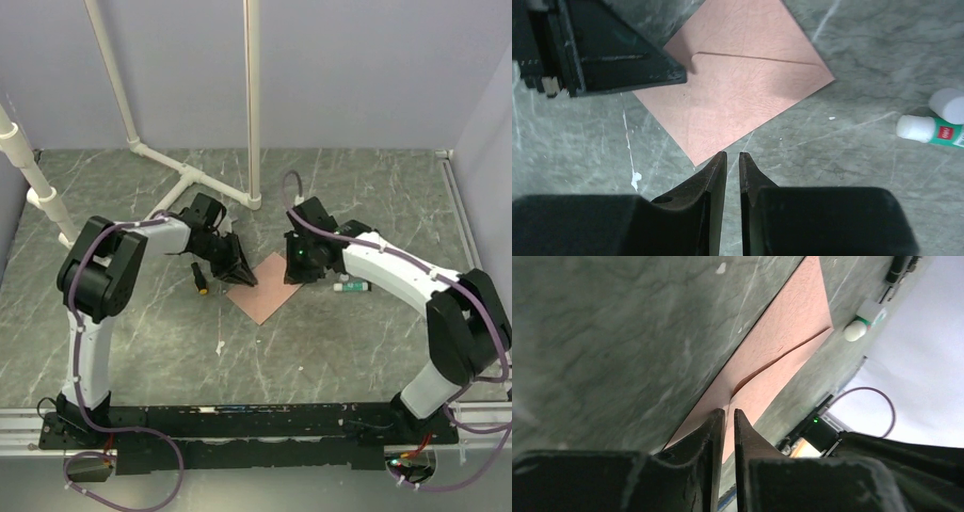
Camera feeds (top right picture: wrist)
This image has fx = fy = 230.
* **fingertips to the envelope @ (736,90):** 7.6 cm
